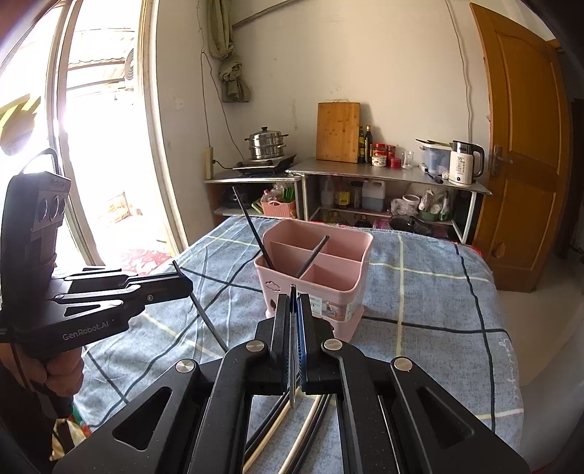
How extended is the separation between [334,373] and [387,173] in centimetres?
130.4

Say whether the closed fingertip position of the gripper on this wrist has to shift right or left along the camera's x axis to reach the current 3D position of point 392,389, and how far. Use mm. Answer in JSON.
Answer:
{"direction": "right", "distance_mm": 34}

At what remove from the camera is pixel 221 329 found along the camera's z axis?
1.100ft

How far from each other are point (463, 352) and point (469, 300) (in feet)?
0.410

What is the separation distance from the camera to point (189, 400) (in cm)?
5.4

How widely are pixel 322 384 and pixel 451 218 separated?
5.387ft

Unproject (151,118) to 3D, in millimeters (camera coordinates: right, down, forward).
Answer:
(-871, -792, 1040)

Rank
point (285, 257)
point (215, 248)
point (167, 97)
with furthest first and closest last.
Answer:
point (167, 97)
point (215, 248)
point (285, 257)

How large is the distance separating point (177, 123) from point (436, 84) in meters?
1.745

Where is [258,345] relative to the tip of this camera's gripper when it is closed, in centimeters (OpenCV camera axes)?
(-1.3, 0.1, -5.1)

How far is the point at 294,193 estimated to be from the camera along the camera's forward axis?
1379mm

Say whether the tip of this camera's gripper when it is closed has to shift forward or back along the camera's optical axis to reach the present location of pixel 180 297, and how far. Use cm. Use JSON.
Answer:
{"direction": "forward", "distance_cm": 2.7}

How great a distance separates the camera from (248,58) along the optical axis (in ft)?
4.381

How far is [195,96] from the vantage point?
120.2cm

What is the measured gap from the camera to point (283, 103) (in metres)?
1.475

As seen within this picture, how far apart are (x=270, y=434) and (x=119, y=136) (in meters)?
3.807

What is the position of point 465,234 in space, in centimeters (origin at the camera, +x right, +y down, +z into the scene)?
(100.7, -5.7, 100.4)

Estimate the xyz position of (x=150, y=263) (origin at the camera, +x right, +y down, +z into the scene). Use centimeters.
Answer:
(-133.8, 17.8, 184.3)

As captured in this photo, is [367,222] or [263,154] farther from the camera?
[367,222]

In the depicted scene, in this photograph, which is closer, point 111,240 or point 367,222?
point 367,222

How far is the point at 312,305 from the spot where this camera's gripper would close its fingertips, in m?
0.165

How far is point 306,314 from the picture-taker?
10.0 centimetres

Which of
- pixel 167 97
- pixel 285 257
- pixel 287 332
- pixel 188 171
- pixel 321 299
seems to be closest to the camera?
pixel 287 332

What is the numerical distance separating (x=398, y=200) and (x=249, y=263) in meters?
1.267

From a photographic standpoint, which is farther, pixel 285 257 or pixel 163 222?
pixel 163 222

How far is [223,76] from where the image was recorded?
1.319 metres

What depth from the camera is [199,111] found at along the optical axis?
1.279m
